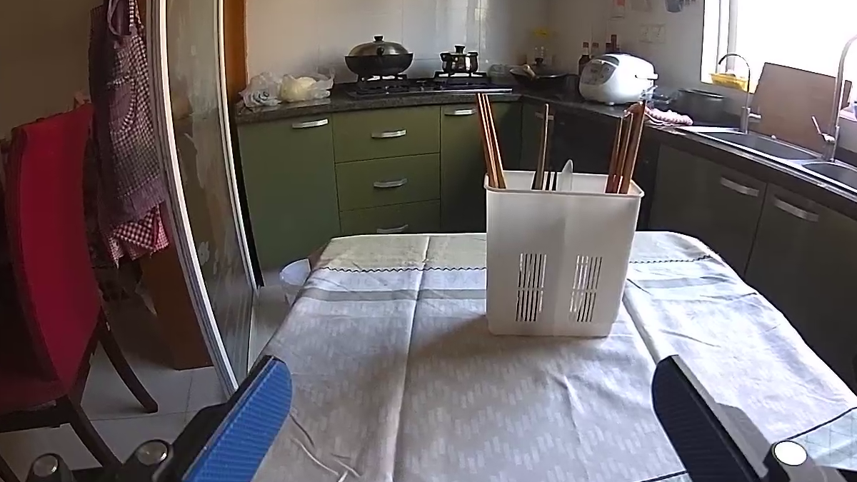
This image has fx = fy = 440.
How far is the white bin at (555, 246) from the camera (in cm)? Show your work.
Actual span ≈ 13.5 cm
Opposite edges: (487, 252), (628, 255)
Apparent span = √((628 − 487)² + (255 − 252)²) = 141 px
Distance from the camera = focal length × actual span / apparent span = 440 × 13.5 / 141 = 42.1 cm
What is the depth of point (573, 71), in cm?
228.2
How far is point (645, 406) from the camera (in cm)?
34.7
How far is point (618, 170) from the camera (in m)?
0.419
